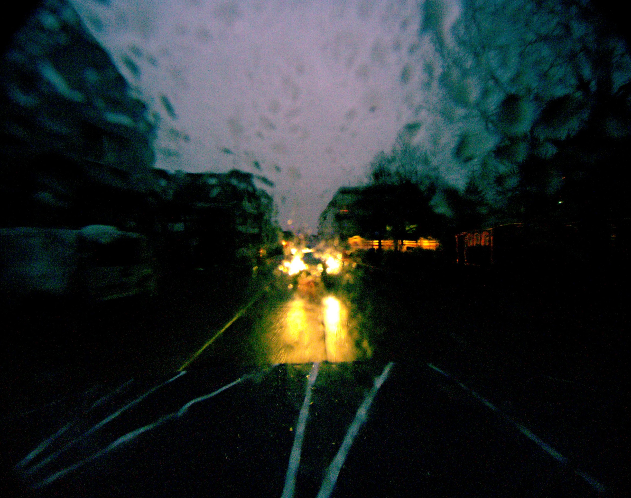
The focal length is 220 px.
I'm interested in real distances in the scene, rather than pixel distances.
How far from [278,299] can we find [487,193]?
20.2 m

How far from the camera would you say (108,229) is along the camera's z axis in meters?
8.41

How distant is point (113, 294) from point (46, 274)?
2.97 feet

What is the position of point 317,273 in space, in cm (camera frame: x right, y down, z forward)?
(1, 93, 926)

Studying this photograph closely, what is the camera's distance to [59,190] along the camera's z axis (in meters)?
6.79

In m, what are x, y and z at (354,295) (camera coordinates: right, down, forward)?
(1.27, 1.50, 7.48)

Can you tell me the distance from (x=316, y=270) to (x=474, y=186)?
57.4 ft

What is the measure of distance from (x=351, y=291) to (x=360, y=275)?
4.35 metres

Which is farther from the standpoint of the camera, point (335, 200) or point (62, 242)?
point (335, 200)

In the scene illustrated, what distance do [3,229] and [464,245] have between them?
19.2 meters

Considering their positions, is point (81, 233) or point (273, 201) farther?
point (273, 201)

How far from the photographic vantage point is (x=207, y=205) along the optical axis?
62.8 feet

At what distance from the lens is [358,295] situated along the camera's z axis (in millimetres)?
7440

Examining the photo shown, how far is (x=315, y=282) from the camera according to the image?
954cm

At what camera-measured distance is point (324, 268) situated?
30.2 ft

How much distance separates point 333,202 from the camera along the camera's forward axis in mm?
43417

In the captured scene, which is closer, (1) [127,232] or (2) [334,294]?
(2) [334,294]

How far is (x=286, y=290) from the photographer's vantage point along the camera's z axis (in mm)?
8703

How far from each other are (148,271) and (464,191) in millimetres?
22423

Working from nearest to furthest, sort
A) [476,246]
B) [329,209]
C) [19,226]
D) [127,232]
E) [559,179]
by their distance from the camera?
[559,179]
[19,226]
[127,232]
[476,246]
[329,209]

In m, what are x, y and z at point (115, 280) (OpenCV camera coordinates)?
(-3.83, 0.55, 4.22)

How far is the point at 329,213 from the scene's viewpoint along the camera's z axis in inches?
1985

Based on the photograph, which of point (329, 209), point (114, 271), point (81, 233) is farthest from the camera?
point (329, 209)
